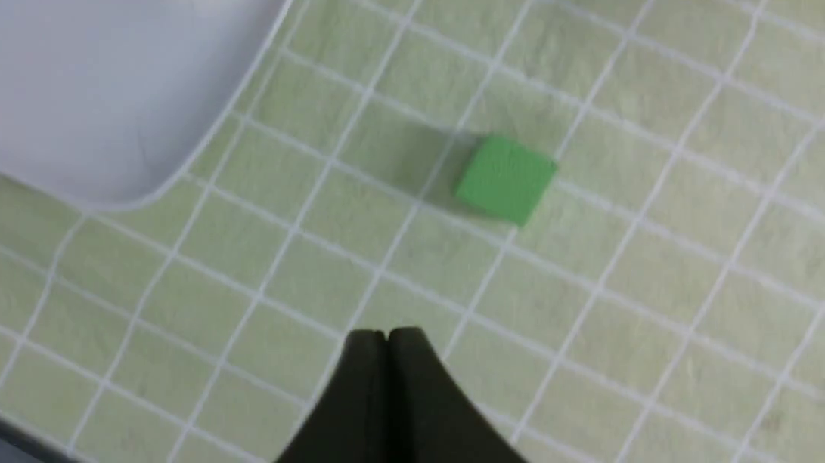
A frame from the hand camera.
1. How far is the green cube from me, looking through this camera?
About 308 mm.
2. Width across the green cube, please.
About 35 mm.
